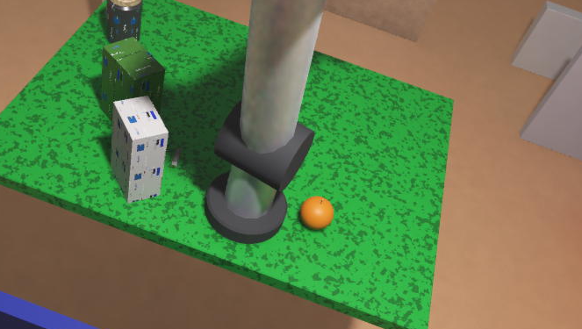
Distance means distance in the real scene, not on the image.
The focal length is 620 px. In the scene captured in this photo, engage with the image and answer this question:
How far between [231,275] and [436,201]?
41.52 inches

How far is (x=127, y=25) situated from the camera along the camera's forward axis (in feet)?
4.193

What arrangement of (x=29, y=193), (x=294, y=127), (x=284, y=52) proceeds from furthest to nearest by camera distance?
(x=29, y=193) → (x=294, y=127) → (x=284, y=52)

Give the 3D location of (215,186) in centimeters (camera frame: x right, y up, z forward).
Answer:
(-13.2, -3.8, 108.4)

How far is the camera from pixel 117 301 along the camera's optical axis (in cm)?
195.6

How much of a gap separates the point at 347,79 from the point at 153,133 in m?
0.604

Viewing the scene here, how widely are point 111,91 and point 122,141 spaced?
0.171 m

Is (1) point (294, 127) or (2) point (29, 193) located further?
(2) point (29, 193)

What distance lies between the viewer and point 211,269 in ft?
6.955

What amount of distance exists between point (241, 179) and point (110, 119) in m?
0.339

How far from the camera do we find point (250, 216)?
3.447 ft

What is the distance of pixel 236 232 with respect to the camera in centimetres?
103.7

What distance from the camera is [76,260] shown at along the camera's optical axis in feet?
6.618

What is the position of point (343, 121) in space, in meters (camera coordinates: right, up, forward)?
(0.112, 0.092, 1.335)

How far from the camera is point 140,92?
1.074 meters

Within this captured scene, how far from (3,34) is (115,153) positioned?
193.2cm

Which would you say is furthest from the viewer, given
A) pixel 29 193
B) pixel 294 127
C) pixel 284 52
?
pixel 29 193

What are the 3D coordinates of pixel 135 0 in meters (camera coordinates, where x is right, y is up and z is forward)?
(-0.314, 0.332, 1.249)

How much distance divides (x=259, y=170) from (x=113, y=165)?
29.6 cm

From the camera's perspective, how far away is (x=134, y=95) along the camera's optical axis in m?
1.067

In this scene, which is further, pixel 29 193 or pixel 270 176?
pixel 29 193

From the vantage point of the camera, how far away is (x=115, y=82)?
43.10 inches
